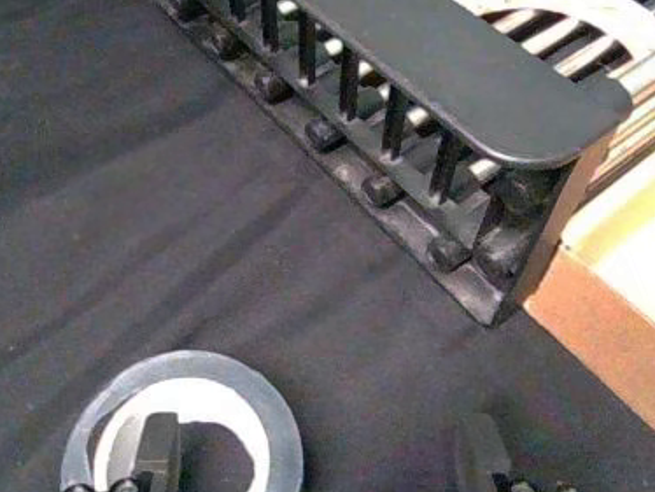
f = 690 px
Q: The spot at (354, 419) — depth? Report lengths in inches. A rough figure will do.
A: 8 in
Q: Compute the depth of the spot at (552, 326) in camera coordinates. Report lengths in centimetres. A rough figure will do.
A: 21 cm
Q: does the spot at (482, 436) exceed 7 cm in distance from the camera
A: yes
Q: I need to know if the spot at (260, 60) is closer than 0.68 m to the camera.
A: yes
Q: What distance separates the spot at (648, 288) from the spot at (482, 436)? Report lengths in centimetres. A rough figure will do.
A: 9 cm
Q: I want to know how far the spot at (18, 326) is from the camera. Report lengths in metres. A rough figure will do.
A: 0.22 m
